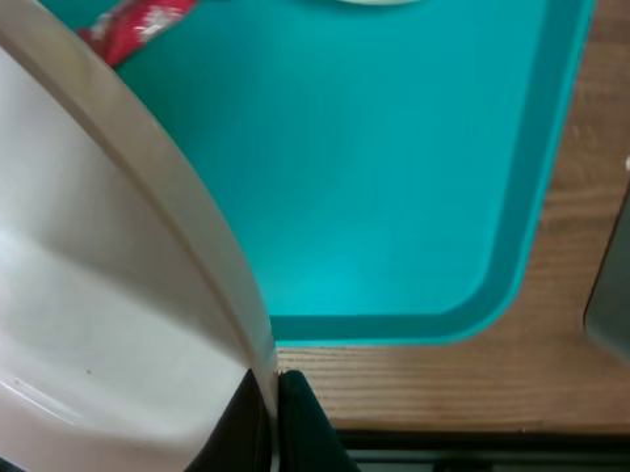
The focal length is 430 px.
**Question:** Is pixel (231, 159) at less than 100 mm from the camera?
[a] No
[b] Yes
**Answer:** [a] No

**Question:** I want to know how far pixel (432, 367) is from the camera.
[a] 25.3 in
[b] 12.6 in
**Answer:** [b] 12.6 in

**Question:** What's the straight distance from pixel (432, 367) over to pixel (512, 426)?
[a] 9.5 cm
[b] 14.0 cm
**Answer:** [a] 9.5 cm

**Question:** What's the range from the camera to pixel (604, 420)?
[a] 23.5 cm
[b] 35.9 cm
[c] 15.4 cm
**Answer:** [b] 35.9 cm

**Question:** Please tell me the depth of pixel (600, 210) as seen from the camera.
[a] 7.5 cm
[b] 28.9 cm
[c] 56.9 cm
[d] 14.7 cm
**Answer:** [b] 28.9 cm

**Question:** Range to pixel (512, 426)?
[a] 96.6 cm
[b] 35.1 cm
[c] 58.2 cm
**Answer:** [b] 35.1 cm

